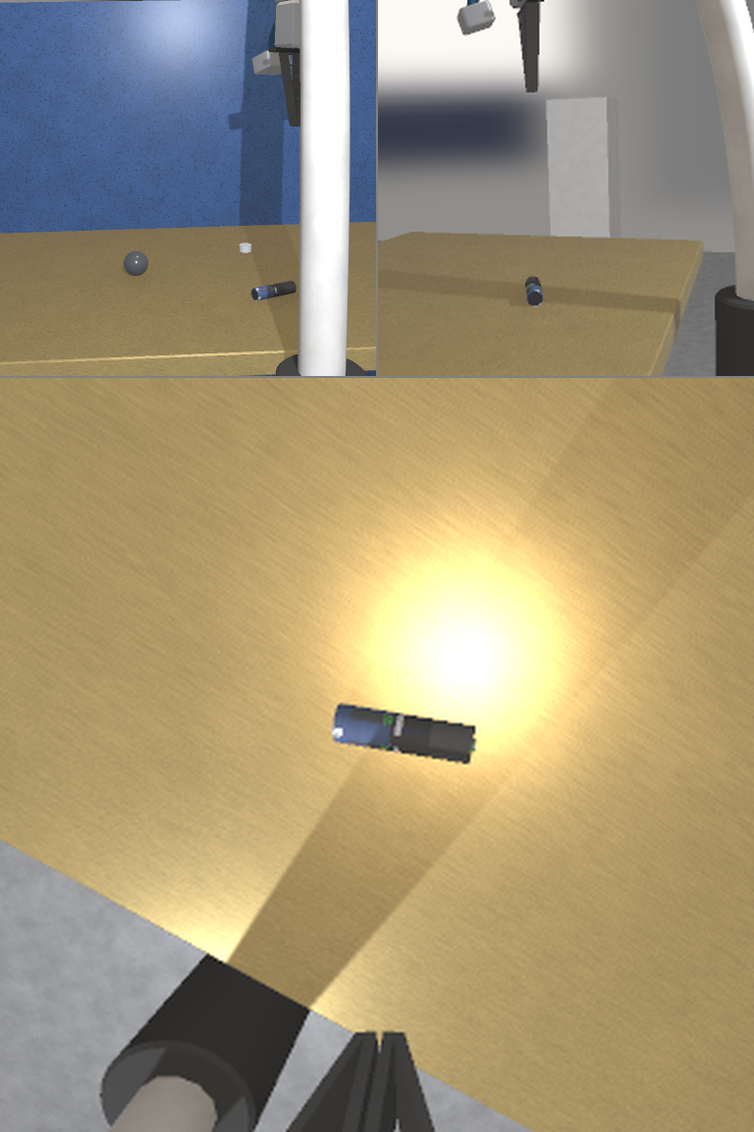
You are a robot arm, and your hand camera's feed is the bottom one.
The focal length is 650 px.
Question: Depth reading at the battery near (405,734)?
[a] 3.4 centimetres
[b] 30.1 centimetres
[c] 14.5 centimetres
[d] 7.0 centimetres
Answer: b

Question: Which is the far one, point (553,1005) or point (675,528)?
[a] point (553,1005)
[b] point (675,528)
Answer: a

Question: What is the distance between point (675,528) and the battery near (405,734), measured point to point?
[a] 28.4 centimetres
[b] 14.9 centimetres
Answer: b

